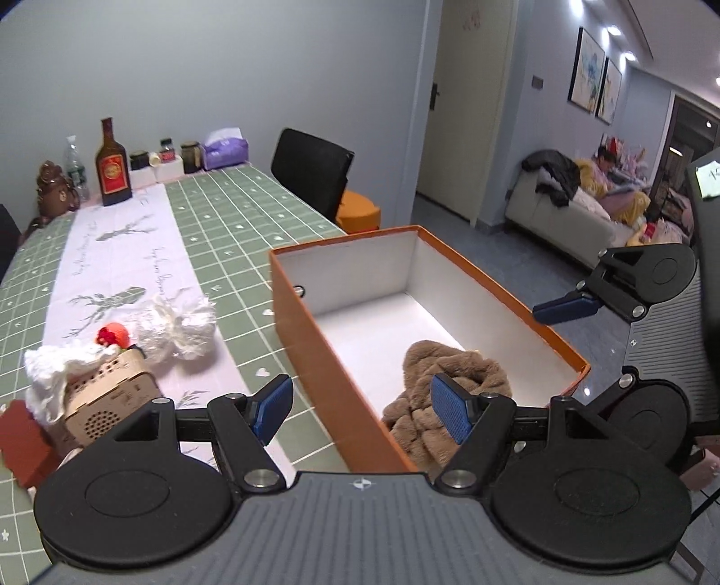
Guess how far the sofa at <567, 212> is from the lens. Use m.
=> 2.029
What's the depth to the purple tissue pack at <225, 151> in m?
=> 0.948
I'm trying to figure out how much farther back the bottle at <113, 164> is than the box at <311, 329>. Any idea in m?
=> 0.391
Tell me how far into the scene the wooden radio at <108, 398> sits, measured from the camera. Use m.
=> 0.237
